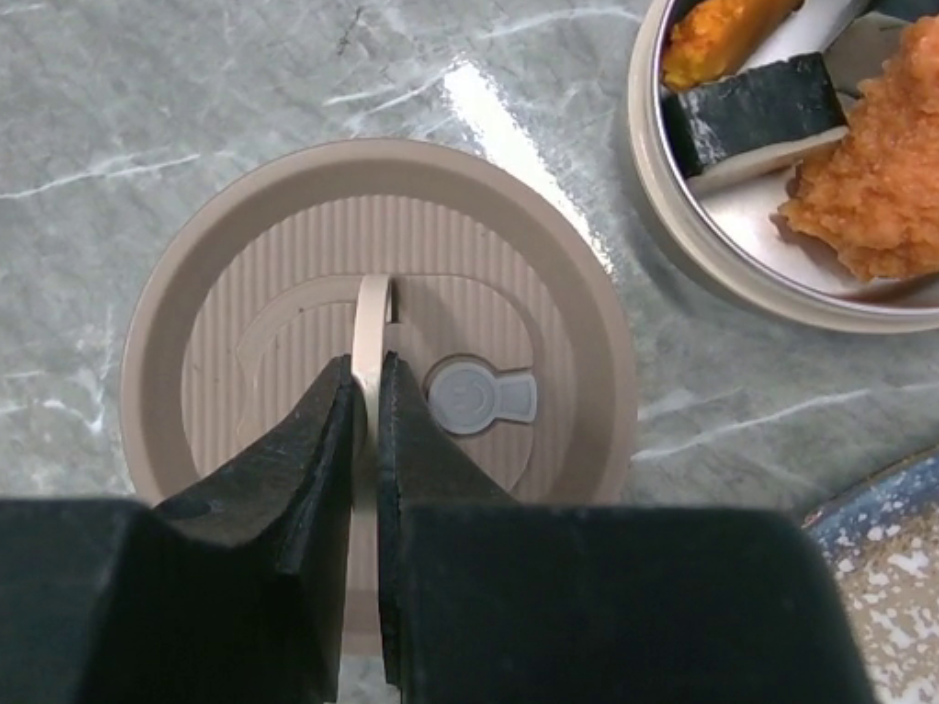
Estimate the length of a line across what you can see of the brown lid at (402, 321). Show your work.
Real size ≈ 10.9 cm
Edges: (133, 320), (625, 322)
Apparent size = √((625 − 133)² + (322 − 320)²) = 492 px
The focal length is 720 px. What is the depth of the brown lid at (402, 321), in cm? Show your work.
Distance from the camera = focal length × real size ÷ apparent size = 720 × 10.9 ÷ 492 = 16.0 cm
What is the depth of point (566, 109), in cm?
23.1
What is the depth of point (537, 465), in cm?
16.2
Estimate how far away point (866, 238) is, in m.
0.18
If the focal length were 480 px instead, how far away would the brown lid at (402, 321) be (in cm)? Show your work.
Distance from the camera = focal length × real size ÷ apparent size = 480 × 10.9 ÷ 492 = 10.6 cm
